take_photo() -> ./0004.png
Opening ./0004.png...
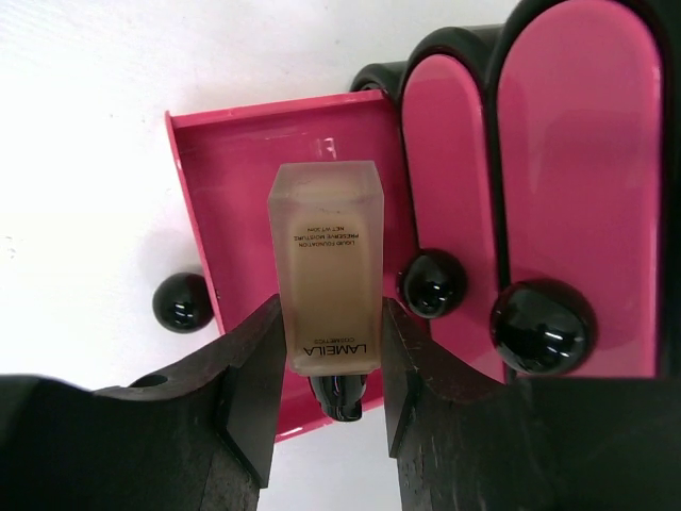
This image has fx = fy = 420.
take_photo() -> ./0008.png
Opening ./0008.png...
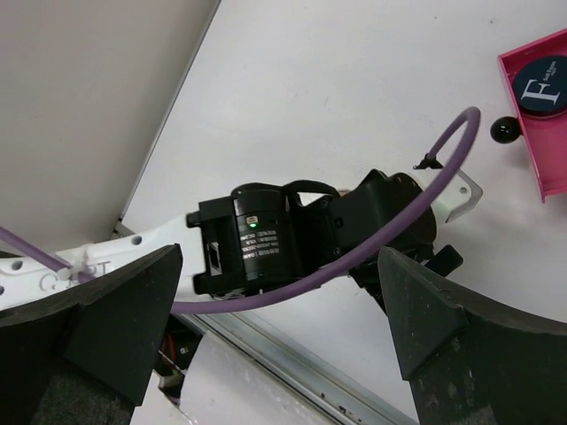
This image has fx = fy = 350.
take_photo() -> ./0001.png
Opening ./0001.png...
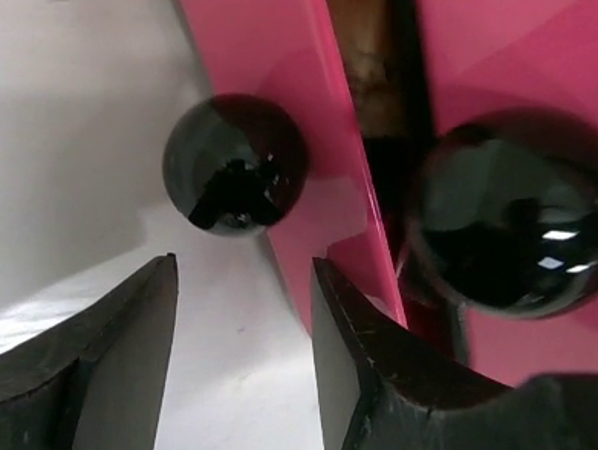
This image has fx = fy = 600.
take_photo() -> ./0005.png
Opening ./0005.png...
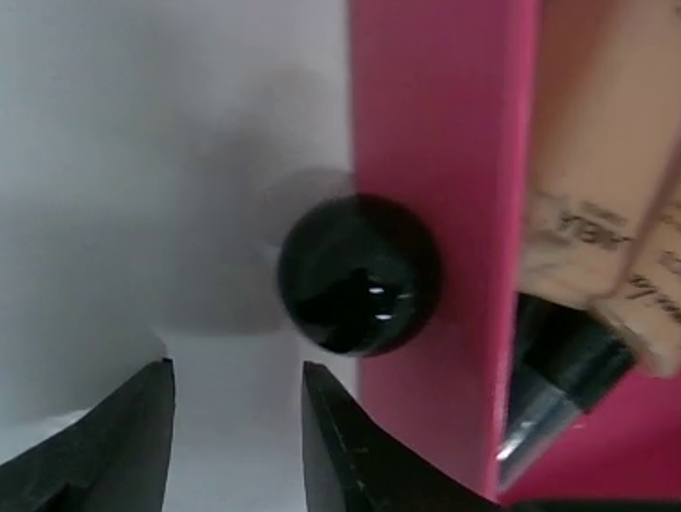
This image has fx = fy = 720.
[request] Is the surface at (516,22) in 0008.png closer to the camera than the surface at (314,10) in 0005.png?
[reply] nope
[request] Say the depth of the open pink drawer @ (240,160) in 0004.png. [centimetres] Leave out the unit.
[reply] 22.0
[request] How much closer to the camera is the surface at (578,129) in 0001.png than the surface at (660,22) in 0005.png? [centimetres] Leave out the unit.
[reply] 4.9
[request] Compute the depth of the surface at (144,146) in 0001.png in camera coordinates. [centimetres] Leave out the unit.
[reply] 14.7
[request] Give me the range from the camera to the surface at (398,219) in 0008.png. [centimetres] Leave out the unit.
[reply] 20.8
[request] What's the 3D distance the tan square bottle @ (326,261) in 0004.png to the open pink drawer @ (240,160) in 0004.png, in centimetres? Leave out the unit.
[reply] 12.3
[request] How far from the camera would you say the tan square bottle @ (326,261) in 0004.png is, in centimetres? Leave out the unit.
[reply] 12.1
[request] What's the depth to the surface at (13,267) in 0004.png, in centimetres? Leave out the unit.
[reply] 19.1
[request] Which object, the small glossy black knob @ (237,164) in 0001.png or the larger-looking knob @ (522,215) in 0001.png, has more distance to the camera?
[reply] small glossy black knob
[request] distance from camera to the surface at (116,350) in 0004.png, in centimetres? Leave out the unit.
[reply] 21.6
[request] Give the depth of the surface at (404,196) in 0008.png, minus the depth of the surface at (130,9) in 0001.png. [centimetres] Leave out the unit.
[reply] 10.4
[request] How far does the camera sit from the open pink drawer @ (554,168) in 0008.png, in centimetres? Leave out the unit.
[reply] 36.6
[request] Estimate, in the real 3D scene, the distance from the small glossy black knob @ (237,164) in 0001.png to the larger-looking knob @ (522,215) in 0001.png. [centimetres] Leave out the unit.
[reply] 5.2
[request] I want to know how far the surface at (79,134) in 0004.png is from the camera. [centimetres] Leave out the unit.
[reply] 19.3
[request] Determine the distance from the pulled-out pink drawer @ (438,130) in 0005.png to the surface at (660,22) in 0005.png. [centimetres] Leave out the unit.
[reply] 4.6
